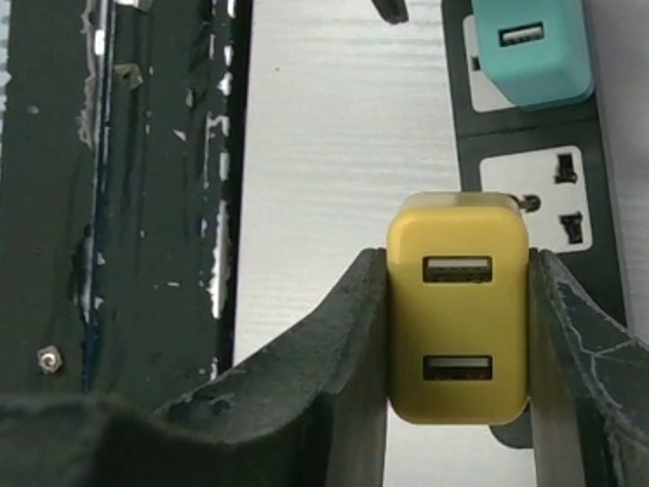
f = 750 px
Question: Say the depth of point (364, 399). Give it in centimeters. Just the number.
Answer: 10.0

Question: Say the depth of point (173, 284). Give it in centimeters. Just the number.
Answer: 33.0

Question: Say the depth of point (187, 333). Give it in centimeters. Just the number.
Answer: 32.7

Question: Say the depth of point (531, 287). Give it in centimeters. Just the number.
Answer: 12.7

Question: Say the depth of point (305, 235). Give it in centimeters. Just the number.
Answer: 30.6

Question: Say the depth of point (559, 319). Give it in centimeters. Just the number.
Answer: 10.1

